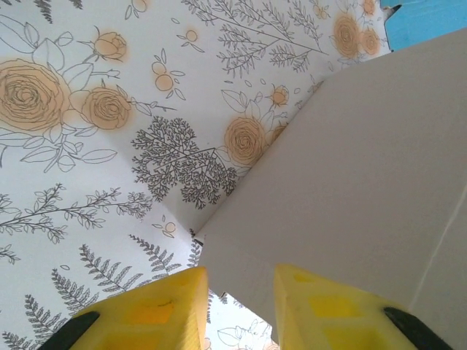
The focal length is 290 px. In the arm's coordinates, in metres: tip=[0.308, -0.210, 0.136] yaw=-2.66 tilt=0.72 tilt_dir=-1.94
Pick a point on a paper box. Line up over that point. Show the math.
Paper box: at (354, 197)
Where the gripper would land: (143, 226)
Error right in the picture: about 0.066 m
Error up in the picture: about 0.023 m
Picture right, in the arm's axes = (cos(yaw), sin(yaw)) = (cos(-2.66), sin(-2.66)) = (-0.886, -0.463)
Picture up, in the arm's axes = (-sin(yaw), cos(yaw)) = (0.463, -0.886)
Move = error right * picture right + error up * picture up = 0.066 * (-0.886, -0.463) + 0.023 * (0.463, -0.886) = (-0.048, -0.051) m
Target = tip + move = (0.308, -0.210) + (-0.048, -0.051) = (0.260, -0.261) m
Length of the move = sqrt((-0.048)^2 + (-0.051)^2) = 0.070 m
Already lined up (within 0.02 m)? 0.070 >= 0.02, so no
